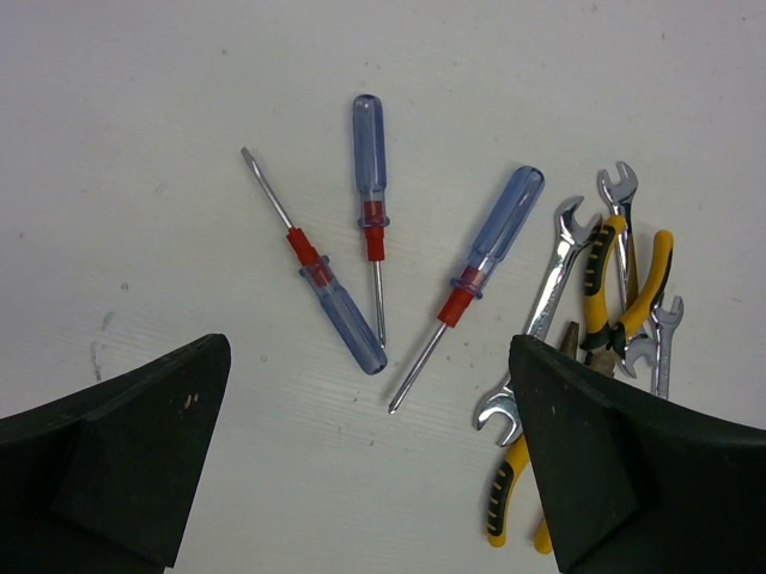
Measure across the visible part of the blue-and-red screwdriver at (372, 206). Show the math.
Physical size: about 15.7 cm
Edge pixels: (366, 94), (381, 345)
Size in the image = sqrt((381 - 366)^2 + (345 - 94)^2) = 251 px
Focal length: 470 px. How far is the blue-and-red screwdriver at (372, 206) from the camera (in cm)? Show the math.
Depth = focal length * physical size / size in the image = 470 * 15.7 / 251 = 29.4 cm
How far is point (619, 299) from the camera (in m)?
0.34
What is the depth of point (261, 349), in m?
0.29
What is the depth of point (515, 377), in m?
0.15
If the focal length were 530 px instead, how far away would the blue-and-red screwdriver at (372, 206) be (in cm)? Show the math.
Depth = focal length * physical size / size in the image = 530 * 15.7 / 251 = 33.2 cm
